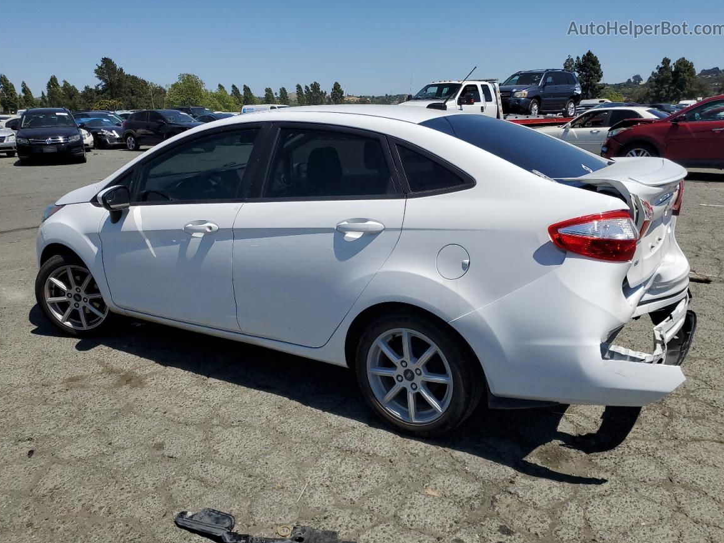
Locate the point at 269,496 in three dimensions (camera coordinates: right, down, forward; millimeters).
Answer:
(-422, 1030, 2731)

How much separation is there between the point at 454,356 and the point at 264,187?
1.49 meters

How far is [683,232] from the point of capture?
769 cm

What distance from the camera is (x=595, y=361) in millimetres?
2562

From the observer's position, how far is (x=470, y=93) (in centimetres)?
1924

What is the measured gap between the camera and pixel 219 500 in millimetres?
2716

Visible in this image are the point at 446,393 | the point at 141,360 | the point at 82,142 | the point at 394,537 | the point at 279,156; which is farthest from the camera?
the point at 82,142

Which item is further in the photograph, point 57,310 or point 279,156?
point 57,310

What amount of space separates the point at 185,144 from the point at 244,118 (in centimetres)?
47

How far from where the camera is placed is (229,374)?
3967 mm

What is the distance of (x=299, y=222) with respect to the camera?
10.7 feet

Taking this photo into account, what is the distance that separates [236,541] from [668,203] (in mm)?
2659

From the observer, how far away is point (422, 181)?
3003 mm

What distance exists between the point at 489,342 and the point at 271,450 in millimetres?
1268

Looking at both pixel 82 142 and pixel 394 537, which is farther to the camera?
pixel 82 142

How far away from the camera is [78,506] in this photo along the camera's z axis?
2.70 metres

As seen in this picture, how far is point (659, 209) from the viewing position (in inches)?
119

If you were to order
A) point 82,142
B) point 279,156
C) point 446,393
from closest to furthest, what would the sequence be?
point 446,393 → point 279,156 → point 82,142

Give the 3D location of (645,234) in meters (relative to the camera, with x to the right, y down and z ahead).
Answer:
(1.39, -0.18, 2.93)

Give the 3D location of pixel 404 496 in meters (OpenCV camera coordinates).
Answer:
(0.19, 1.02, 2.71)

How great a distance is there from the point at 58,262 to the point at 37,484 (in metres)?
2.04

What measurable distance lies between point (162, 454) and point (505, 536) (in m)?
1.75
